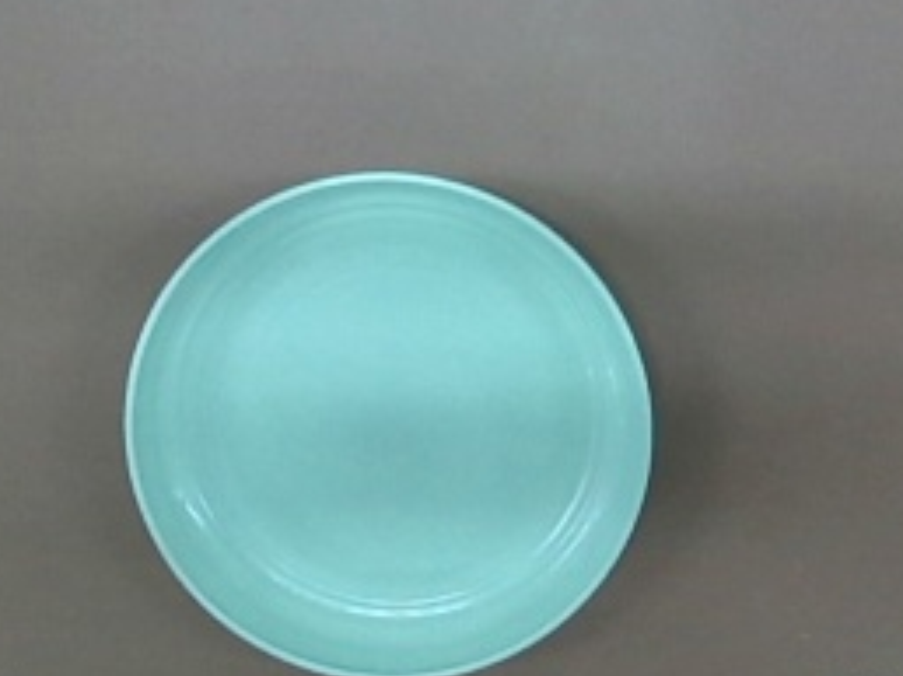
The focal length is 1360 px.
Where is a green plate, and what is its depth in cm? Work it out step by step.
Position in the image: (386, 387)
Edge pixels: (127, 429), (649, 429)
Apparent size = 649 - 127 = 522 px
True size ≈ 19.6 cm
Depth = focal length · true size / apparent size = 1360 · 19.6 / 522 = 51.1 cm
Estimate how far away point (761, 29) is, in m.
0.513
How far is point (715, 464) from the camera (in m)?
0.535
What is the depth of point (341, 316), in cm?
52.2
